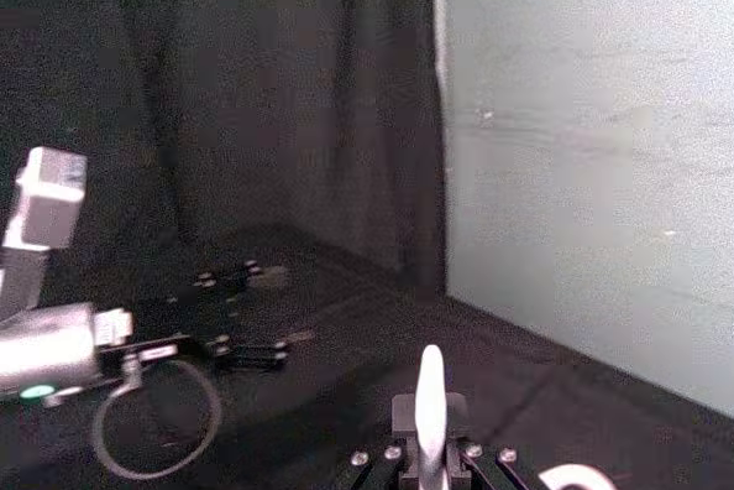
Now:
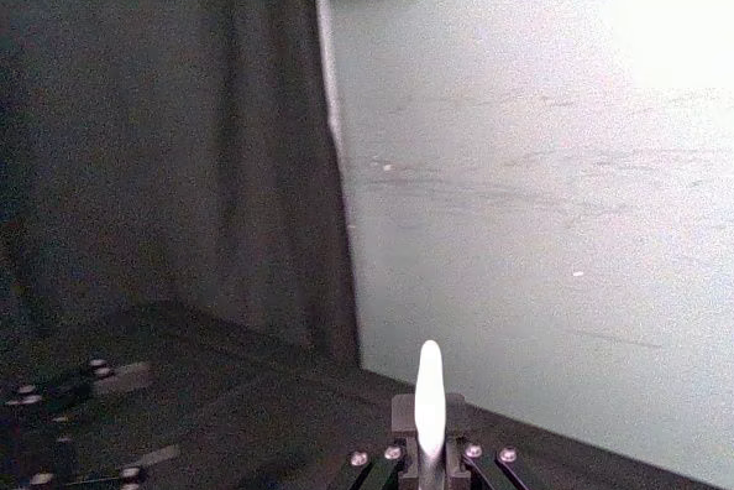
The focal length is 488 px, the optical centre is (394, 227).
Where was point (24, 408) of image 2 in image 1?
[205, 289]
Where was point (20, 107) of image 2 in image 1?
[176, 43]
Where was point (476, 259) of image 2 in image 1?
[567, 209]
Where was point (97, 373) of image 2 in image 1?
[250, 270]
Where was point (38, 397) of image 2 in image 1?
[214, 282]
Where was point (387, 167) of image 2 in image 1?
[487, 115]
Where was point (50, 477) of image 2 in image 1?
[227, 338]
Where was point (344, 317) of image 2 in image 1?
[433, 252]
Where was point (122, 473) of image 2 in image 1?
[275, 344]
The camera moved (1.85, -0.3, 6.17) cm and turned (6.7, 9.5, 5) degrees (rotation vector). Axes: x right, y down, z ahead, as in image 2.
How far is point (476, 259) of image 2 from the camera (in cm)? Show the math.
Match in image 1: (567, 209)
Lens distortion: small
Corrected for the turn = (567, 209) rotated by (-6.7, -9.5, -5) degrees = (481, 255)
Disparity in x = 481 - 476 = 5 px, too small to triangulate
Depth by eye ~ 77.3 cm
